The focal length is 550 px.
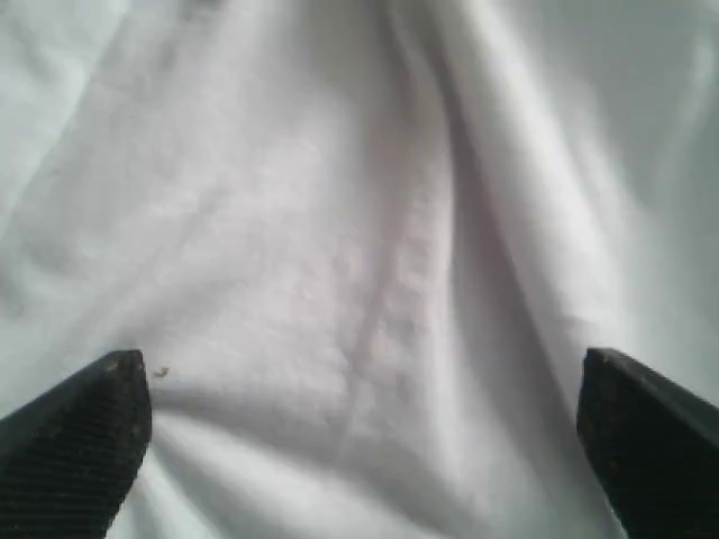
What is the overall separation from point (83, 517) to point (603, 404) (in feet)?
0.319

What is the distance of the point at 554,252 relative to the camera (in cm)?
16.1

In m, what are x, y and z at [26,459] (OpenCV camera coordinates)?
(-0.047, 0.031, 0.080)

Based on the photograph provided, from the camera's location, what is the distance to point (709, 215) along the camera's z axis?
0.179m

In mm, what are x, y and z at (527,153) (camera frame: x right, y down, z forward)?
(50, -27, 163)

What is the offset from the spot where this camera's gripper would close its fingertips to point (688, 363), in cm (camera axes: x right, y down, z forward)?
(9.9, 0.4, 5.1)

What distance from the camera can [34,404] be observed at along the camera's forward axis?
0.093 meters

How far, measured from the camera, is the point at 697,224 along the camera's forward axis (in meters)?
0.178

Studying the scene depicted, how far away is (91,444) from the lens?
0.320 ft

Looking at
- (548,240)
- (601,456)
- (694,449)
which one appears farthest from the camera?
(548,240)

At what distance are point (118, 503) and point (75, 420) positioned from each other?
0.084 ft

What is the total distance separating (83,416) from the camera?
0.095 meters

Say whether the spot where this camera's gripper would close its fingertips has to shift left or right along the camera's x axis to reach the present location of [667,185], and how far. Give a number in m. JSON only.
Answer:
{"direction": "right", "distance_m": 0.097}

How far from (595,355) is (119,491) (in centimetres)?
9.7

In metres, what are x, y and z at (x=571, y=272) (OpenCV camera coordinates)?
(0.062, 0.008, 0.161)

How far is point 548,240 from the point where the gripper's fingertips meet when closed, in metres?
0.076

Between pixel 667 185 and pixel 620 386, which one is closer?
pixel 620 386

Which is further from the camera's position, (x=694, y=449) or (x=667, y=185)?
(x=667, y=185)

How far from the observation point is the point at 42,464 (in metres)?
0.084

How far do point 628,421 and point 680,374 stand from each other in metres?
0.084

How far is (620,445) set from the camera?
0.104 metres

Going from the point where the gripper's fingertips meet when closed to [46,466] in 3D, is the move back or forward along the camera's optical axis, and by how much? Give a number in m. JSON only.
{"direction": "back", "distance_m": 0.035}

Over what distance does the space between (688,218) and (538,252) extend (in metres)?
0.056

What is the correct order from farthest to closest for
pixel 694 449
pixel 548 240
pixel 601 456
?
pixel 548 240
pixel 601 456
pixel 694 449

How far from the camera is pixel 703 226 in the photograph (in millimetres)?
178

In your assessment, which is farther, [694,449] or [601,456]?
[601,456]

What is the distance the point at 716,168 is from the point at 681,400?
0.118m
